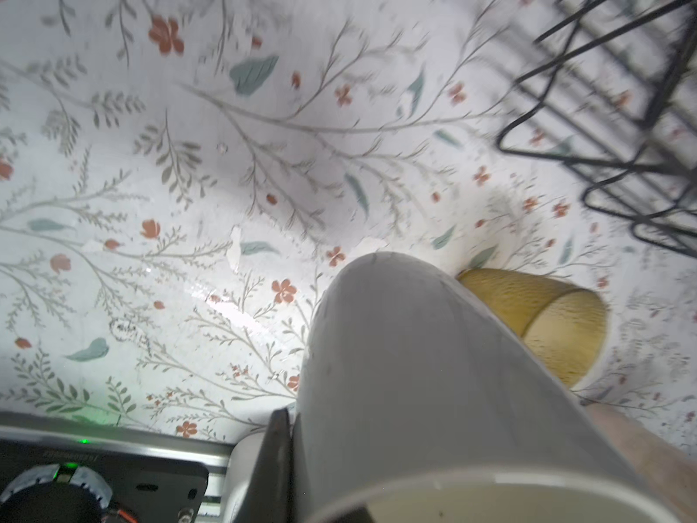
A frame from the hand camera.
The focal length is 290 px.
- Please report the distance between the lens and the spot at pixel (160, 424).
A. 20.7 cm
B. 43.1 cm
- A
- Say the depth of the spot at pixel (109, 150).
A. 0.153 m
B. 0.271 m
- A
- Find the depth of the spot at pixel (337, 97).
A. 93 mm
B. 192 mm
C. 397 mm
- B
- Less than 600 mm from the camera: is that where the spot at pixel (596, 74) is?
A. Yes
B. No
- A
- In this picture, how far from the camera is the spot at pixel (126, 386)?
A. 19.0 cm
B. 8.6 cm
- A
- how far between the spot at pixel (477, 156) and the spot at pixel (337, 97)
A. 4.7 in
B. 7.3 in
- A
